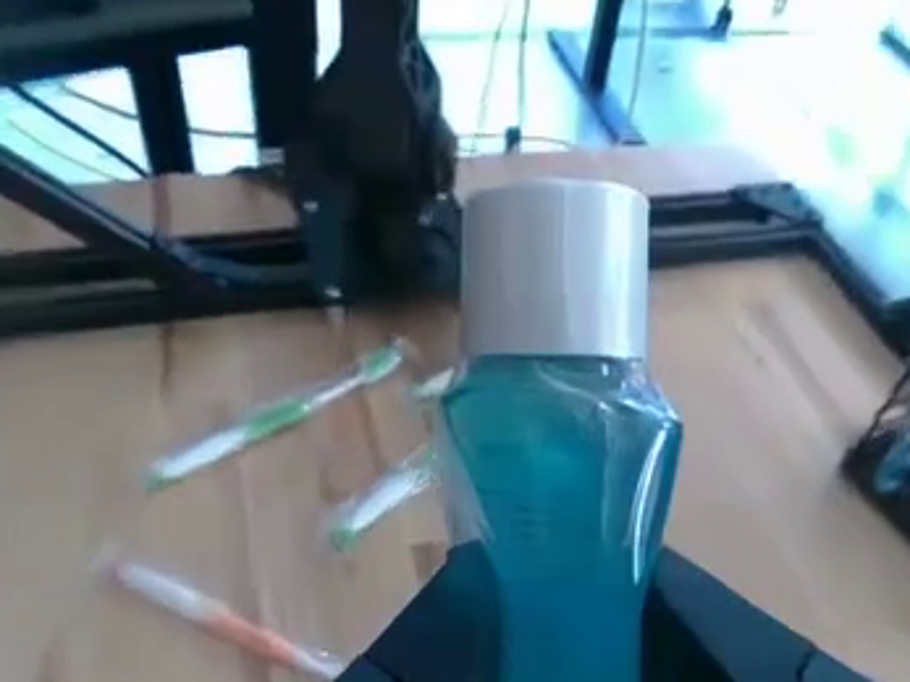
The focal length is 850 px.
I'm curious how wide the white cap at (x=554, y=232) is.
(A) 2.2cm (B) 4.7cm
A
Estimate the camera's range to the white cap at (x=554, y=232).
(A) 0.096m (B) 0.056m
A
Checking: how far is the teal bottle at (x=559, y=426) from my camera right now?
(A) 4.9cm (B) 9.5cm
B
